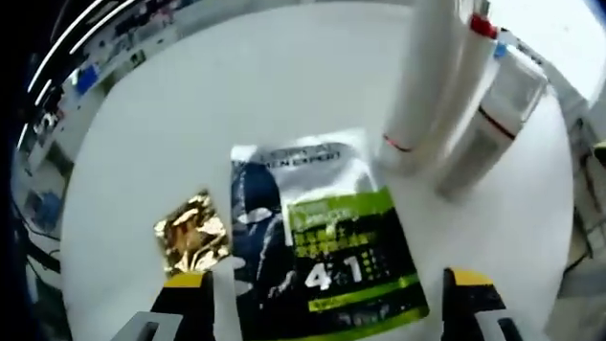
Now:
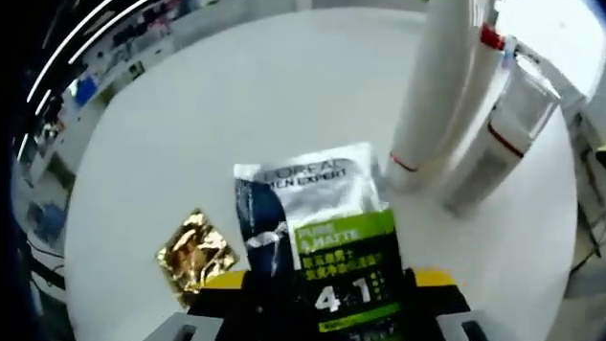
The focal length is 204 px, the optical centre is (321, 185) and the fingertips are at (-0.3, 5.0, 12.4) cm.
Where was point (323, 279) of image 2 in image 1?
[314, 256]
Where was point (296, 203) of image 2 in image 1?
[290, 182]
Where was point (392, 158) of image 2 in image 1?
[387, 140]
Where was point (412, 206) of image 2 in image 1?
[406, 188]
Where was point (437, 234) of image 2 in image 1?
[430, 216]
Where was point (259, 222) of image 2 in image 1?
[254, 199]
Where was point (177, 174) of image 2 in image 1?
[177, 157]
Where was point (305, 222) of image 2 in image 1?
[299, 200]
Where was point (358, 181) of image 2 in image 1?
[352, 163]
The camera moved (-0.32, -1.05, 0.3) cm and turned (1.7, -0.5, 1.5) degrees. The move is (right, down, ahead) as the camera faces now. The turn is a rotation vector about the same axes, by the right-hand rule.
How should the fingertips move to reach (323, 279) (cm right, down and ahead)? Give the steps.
In image 1: (314, 256)
Lens distortion: too large to triangulate
Estimated depth ≈ 11.7 cm
Right of the camera ≈ 0.1 cm
Down from the camera ≈ 5.9 cm
From the fingertips = (right, down, depth) - fingertips = (0.1, 5.9, 11.7) - (-0.3, 5.0, 12.4) = (0.4, 0.9, -0.7) cm
Between the fingers? yes
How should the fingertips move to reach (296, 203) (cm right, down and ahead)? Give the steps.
In image 1: (290, 182)
Lens distortion: small
Corrected for the turn = (290, 182) rotated by (-1.7, 0.5, -1.5) degrees = (292, 189)
Disparity in y = 189 - 203 = -14 px
Pixels from centre = 189 - 185 = 4 px
Depth = (focal length × move down - pixels from centre × move ahead) / disparity = (204 × (-1.05) - 4 × 0.3) / (-14) = (-214.2 - 1.2) / (-14) = -215.4 / (-14) = 15.4 cm
Right of the camera = (x - centre x) × depth / focal length = (296 - 321) × 15.4 / 204 = -1.9 cm
Down from the camera = (y - centre y) × depth / focal length = (203 - 185) × 15.4 / 204 = 1.4 cm
From the fingertips = (right, down, depth) - fingertips = (-1.9, 1.4, 15.4) - (-0.3, 5.0, 12.4) = (-1.6, -3.6, 3.0) cm
Between the fingers? no
